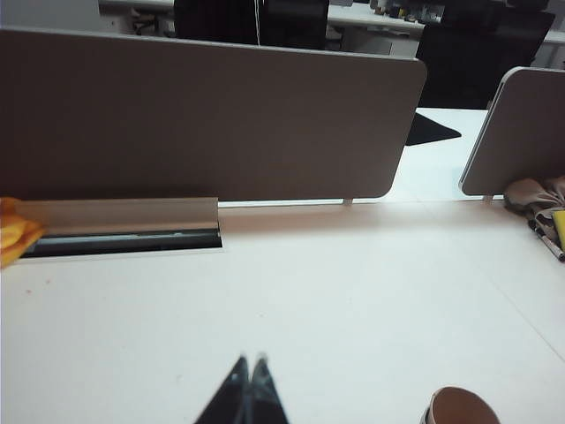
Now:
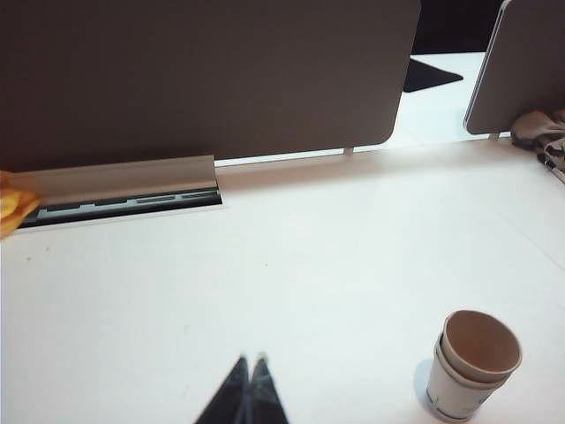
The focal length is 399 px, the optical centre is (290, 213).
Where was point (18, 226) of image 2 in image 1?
[20, 255]
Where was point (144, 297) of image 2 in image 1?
[138, 340]
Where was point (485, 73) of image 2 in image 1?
[484, 139]
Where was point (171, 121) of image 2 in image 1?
[181, 163]
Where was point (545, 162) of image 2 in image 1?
[535, 229]
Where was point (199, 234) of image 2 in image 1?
[198, 277]
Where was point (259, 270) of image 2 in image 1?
[253, 320]
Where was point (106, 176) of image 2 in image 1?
[111, 210]
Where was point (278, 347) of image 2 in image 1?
hidden
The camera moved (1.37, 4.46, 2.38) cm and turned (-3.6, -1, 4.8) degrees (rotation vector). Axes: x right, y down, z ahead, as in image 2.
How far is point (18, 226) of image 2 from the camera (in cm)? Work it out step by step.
In image 1: (20, 255)
Lens distortion: small
Corrected for the turn = (20, 255) rotated by (3.6, 1, -4.8) degrees = (35, 251)
Disparity in y = 251 - 226 = 25 px
Pixels from centre = 251 - 213 = 38 px
Depth = (focal length * move down - pixels from centre * move ahead) / disparity = (399 * 4.46 - 38 * 2.38) / 25 = (1779.54 - 90.44) / 25 = 1689.1 / 25 = 67.6 cm
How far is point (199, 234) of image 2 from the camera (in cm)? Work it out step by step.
In image 1: (198, 277)
Lens distortion: small
Corrected for the turn = (198, 277) rotated by (3.6, 1, -4.8) degrees = (211, 258)
Disparity in y = 258 - 234 = 24 px
Pixels from centre = 258 - 213 = 45 px
Depth = (focal length * move down - pixels from centre * move ahead) / disparity = (399 * 4.46 - 45 * 2.38) / 24 = (1779.54 - 107.1) / 24 = 1672.44 / 24 = 69.7 cm
